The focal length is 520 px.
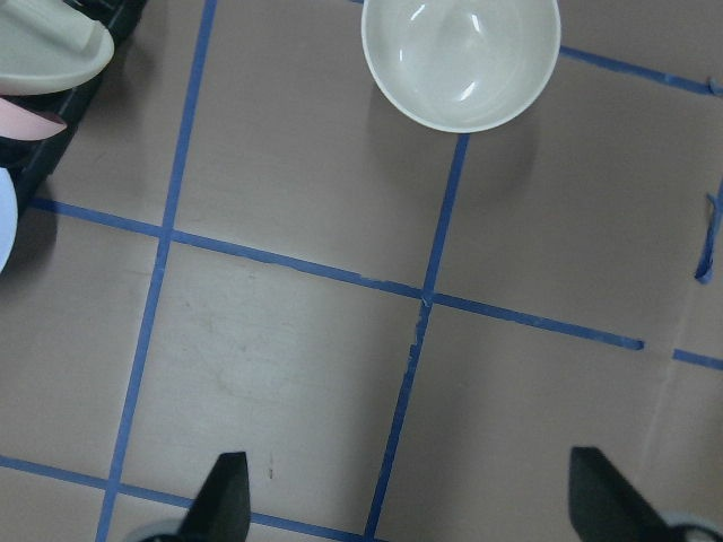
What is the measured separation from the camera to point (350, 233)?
47.5 centimetres

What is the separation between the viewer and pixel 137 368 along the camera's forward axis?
47.9 cm

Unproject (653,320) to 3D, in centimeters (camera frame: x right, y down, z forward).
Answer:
(27.0, 4.4, 48.9)

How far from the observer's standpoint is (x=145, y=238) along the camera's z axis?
0.470m

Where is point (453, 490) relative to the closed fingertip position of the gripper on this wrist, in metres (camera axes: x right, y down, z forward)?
(0.072, 0.149, 0.338)

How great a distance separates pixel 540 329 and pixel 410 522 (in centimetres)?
22.1

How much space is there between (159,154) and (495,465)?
42.1cm

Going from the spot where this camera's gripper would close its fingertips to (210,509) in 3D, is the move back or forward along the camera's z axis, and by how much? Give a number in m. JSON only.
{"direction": "back", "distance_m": 0.044}

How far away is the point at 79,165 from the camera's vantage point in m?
0.463

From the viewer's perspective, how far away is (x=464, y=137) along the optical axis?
18.53 inches

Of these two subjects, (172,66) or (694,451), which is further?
(694,451)

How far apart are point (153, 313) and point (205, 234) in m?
0.086

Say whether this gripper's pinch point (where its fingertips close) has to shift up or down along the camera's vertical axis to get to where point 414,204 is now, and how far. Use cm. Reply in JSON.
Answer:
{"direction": "up", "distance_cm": 11.9}

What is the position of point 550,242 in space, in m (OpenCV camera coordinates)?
(0.171, -0.028, 0.480)

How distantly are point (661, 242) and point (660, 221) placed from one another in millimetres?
19

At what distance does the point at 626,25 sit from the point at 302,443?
48.1cm

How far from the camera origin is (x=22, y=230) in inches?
18.34

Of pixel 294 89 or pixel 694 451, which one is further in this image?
pixel 694 451

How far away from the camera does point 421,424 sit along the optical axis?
1.613ft

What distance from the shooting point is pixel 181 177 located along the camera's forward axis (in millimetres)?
466

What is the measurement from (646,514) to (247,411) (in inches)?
16.45

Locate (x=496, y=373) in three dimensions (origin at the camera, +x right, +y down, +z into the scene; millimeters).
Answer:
(123, 94, 489)

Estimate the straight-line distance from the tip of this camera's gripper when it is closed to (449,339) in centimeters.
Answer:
33.2

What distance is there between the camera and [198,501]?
11.9 cm
